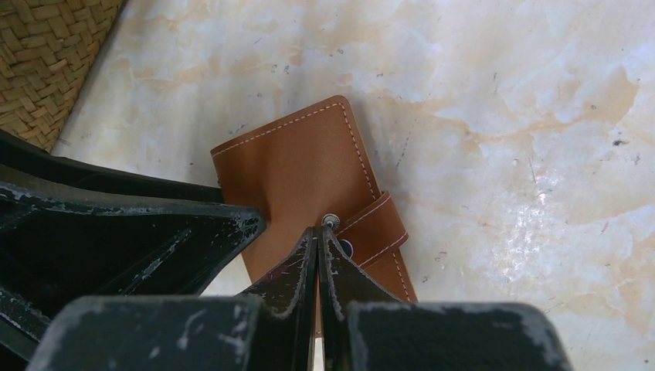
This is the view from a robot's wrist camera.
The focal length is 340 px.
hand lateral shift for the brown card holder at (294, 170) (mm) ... 11 to the left
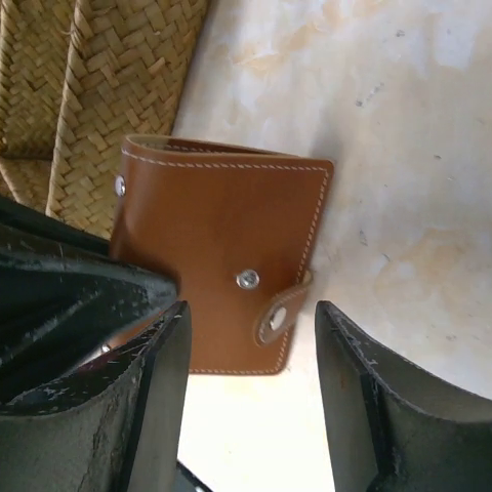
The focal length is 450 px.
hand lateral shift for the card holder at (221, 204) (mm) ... 11 to the left
